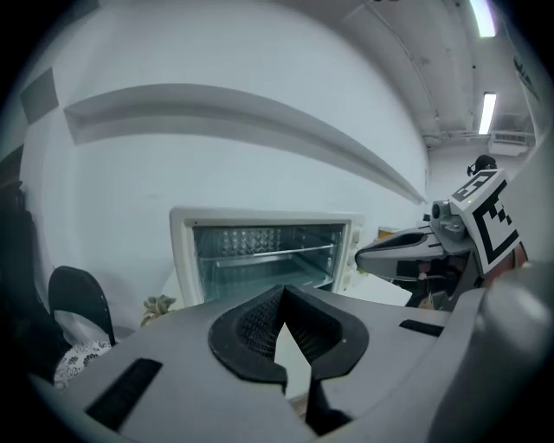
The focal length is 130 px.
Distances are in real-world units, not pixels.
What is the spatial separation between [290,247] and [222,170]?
44.7cm

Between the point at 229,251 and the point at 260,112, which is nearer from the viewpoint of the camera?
the point at 229,251

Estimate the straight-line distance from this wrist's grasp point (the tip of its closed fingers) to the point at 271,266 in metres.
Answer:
0.311

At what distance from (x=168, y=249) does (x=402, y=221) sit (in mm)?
2808

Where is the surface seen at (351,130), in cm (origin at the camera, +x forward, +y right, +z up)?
(65.6, 42.8, 57.3)

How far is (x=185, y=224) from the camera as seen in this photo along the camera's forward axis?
149 millimetres

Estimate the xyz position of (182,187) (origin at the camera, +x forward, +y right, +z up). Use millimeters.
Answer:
(475, -425, 153)

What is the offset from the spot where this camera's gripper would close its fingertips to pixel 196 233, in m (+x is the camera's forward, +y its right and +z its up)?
(0.063, -0.132, 0.038)

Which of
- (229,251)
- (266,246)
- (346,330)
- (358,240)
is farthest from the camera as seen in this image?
(266,246)

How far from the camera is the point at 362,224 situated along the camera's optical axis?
313 millimetres

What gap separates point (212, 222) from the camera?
16.7cm

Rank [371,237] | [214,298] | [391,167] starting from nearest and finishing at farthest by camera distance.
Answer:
[214,298] < [391,167] < [371,237]

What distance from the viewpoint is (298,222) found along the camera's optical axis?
0.228 m

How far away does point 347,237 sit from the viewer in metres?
0.301

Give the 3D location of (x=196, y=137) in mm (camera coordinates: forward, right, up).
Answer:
(456, -370, 376)

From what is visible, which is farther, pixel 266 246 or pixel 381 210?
pixel 381 210

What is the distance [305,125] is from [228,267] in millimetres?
759

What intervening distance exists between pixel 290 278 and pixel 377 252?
26.5cm

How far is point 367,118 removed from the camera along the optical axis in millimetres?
729

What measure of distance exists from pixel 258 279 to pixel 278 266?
93mm

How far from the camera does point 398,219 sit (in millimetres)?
1576

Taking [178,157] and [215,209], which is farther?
[178,157]

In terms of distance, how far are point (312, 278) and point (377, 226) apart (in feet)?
4.368

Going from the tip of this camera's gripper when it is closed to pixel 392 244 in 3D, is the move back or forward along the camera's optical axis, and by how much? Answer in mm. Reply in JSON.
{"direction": "forward", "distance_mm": 40}

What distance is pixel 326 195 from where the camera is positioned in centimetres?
83.2

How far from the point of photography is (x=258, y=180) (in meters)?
0.620

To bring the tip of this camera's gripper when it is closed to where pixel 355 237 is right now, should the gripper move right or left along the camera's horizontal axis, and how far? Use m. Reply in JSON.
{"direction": "right", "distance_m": 0.177}
